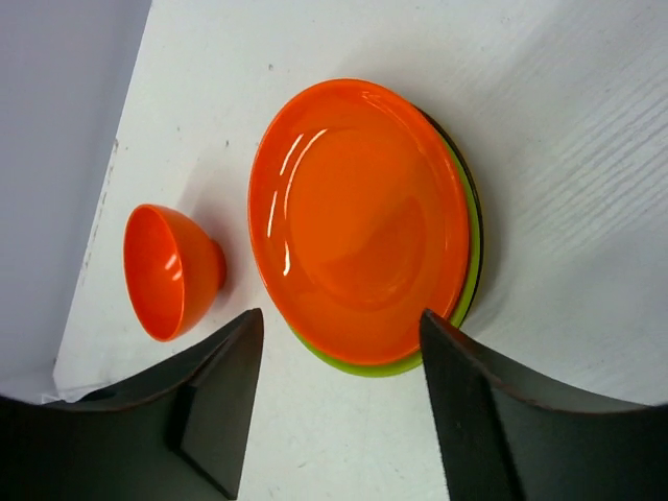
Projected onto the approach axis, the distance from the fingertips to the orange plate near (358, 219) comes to 82 millimetres.
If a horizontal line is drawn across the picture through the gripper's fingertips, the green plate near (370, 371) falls below it.
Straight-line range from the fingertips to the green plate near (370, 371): 86 millimetres.
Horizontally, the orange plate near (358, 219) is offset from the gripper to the right.
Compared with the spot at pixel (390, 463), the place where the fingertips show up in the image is higher.
